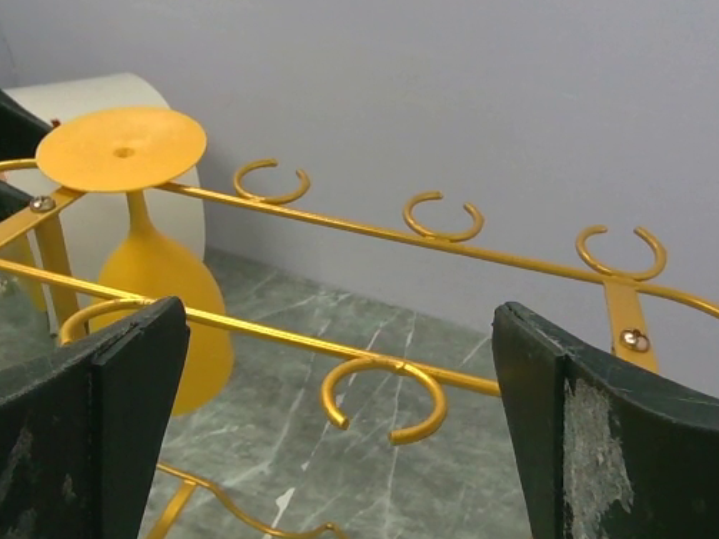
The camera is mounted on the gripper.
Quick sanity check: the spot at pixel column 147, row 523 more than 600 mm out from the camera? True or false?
false
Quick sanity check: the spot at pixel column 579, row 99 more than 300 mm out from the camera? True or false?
true
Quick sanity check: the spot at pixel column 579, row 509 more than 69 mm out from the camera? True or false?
true
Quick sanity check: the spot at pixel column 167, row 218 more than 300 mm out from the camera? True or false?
true
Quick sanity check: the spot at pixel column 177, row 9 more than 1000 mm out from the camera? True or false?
false
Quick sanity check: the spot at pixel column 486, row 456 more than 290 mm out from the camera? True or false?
true
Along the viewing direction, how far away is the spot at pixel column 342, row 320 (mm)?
674 mm.
